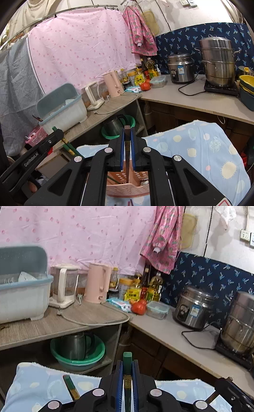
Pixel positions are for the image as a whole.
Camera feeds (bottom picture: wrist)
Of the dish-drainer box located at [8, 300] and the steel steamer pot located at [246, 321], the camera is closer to the dish-drainer box.
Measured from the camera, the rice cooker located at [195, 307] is 86.1 cm away.
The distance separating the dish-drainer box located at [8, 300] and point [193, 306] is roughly 97.6 cm.
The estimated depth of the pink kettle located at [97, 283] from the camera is 86.6 cm.
